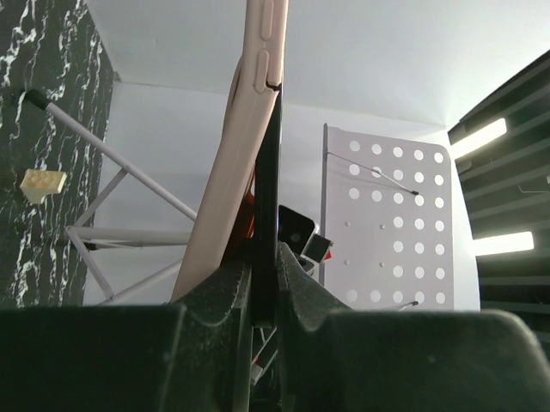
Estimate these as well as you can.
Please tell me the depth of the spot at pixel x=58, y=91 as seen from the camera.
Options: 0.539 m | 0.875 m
0.539 m
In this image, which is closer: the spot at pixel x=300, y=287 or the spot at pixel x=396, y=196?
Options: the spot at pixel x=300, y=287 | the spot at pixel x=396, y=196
the spot at pixel x=300, y=287
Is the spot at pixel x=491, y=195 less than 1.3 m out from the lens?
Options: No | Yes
No
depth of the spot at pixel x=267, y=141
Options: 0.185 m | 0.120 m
0.120 m
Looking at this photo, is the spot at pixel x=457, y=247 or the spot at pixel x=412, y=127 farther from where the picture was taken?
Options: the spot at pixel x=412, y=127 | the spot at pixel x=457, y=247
the spot at pixel x=412, y=127
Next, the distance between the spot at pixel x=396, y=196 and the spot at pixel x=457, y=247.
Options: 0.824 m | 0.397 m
0.397 m
